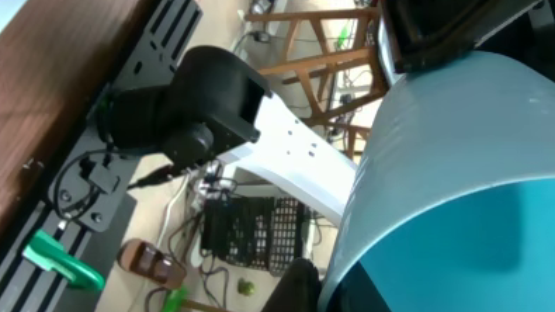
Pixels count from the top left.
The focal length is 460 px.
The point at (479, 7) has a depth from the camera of 137 millimeters.
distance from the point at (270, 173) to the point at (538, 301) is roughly 310 millimeters
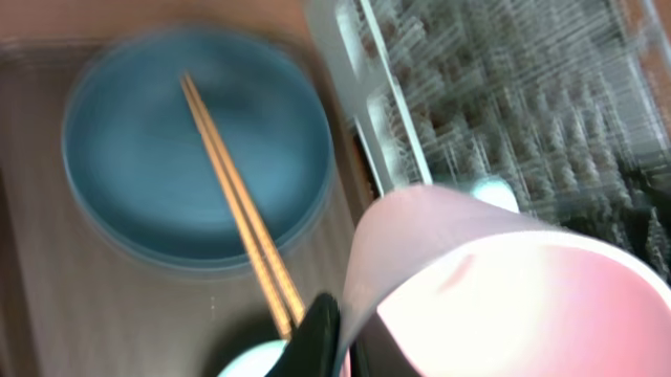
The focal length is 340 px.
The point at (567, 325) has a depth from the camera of 94 millimeters.
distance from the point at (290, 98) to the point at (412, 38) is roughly 124 millimeters
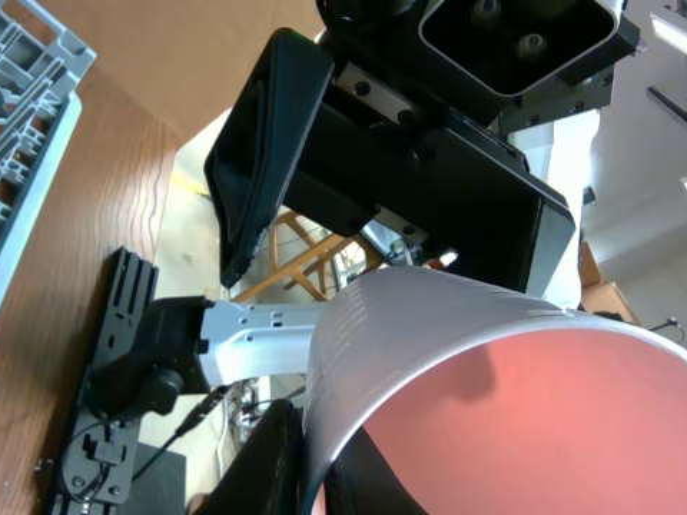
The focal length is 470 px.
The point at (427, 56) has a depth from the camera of 161 millimeters.
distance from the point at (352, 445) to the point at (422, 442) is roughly 64 millimeters
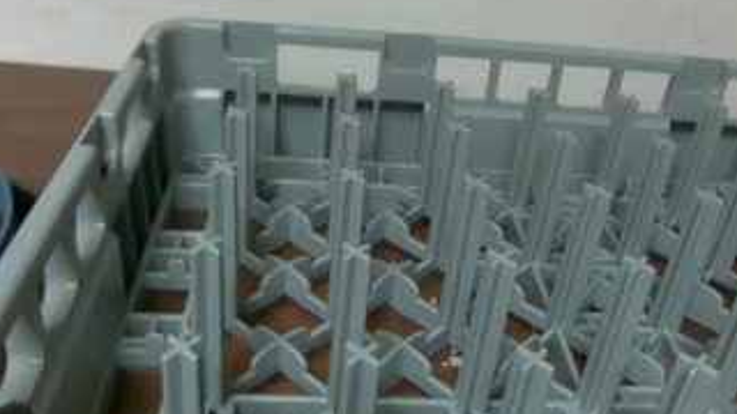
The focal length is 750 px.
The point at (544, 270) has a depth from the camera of 385 millimeters.
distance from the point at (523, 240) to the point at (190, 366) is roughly 245 millimeters
